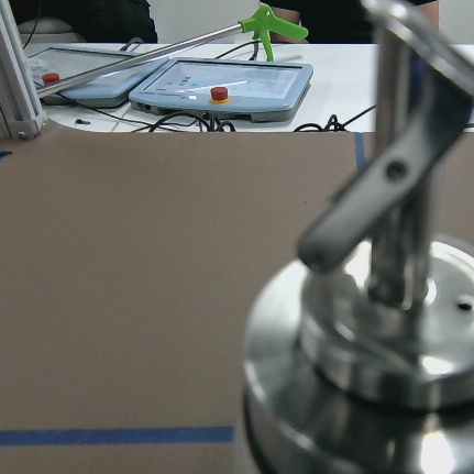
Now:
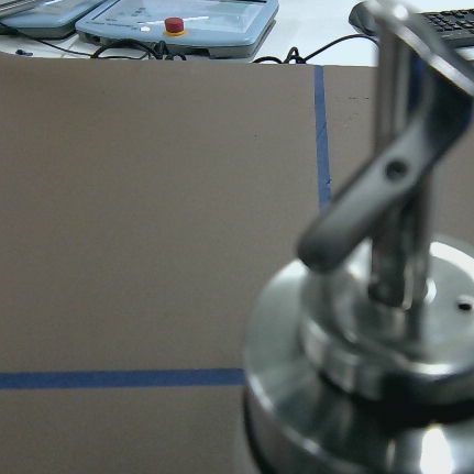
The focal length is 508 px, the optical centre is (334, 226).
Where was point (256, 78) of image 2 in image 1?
[301, 145]
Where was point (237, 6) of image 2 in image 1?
[274, 72]
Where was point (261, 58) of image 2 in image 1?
[303, 125]
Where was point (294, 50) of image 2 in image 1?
[333, 117]
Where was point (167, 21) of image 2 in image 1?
[213, 90]
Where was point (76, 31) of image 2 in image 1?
[129, 100]
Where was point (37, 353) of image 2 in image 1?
[127, 410]
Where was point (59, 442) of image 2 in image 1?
out of view
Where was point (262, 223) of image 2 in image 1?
hidden
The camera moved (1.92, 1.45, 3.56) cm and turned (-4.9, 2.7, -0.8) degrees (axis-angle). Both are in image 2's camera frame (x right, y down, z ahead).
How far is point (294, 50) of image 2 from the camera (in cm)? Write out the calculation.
Match in image 1: (333, 117)
Lens distortion: small
With the camera's turn undone = (333, 117) rotated by (4.9, -2.7, 0.8) degrees = (311, 70)
Disparity in y = 70 − 50 = 20 px
Pixels from centre = 70 − 226 = -156 px
Depth = (focal length × move down − pixels from centre × move ahead) / disparity = (508 × 1.45 − (-156) × 3.56) / 20 = (736.6 − (-555.36)) / 20 = 1291.96 / 20 = 64.6 cm
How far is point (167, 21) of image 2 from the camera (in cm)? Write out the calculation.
Match in image 1: (213, 90)
Lens distortion: small
With the camera's turn undone = (213, 90) rotated by (4.9, -2.7, 0.8) degrees = (186, 38)
Disparity in x = 186 − 167 = 19 px
Pixels from centre = 186 − 334 = -148 px
Depth = (focal length × move right − pixels from centre × move ahead) / disparity = (508 × 1.92 − (-148) × 3.56) / 19 = (975.36 − (-526.88)) / 19 = 1502.24 / 19 = 79.1 cm
